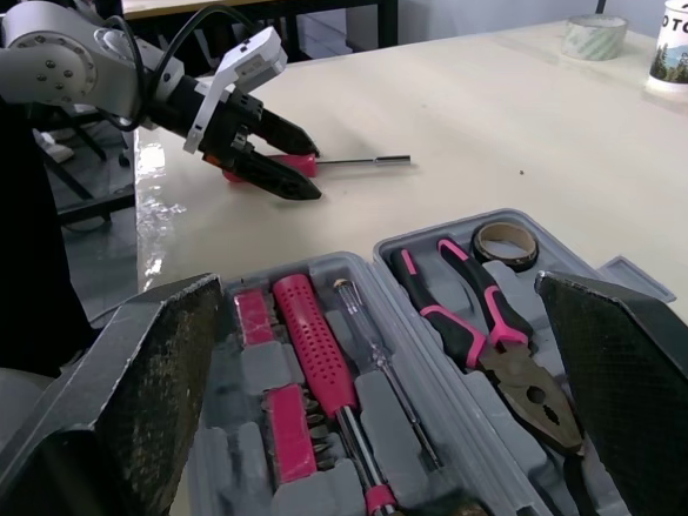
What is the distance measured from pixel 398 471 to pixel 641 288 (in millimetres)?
178

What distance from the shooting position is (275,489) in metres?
0.194

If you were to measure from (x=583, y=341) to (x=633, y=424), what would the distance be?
0.017 m

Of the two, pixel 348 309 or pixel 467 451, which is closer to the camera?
pixel 467 451

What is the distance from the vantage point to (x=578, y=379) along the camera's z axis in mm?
88

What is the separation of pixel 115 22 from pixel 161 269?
0.186 metres

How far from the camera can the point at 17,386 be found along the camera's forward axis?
32.1 cm

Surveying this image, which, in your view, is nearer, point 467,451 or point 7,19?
point 467,451

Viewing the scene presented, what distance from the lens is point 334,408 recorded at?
218mm

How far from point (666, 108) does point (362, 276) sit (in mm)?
432

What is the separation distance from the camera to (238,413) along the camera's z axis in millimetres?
223

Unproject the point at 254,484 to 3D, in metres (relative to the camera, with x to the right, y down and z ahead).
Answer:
(-0.038, 0.097, 0.194)

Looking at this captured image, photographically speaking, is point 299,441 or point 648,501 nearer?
point 648,501

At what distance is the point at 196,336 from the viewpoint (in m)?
0.084

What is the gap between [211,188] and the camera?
41.5 centimetres

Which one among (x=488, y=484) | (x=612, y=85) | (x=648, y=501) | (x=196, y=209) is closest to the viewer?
(x=648, y=501)

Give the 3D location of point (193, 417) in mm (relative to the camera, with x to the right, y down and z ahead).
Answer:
(-27, 28, 80)

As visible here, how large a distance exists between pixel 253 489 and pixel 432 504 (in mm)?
75

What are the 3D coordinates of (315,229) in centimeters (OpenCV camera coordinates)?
(-2.2, -2.2, 35.3)

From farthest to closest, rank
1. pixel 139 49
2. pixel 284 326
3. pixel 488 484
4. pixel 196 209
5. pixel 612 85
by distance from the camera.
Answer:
pixel 612 85, pixel 196 209, pixel 139 49, pixel 284 326, pixel 488 484

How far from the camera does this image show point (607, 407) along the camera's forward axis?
7.8cm

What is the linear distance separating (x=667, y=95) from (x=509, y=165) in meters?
0.264

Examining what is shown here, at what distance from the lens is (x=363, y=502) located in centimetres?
18.5
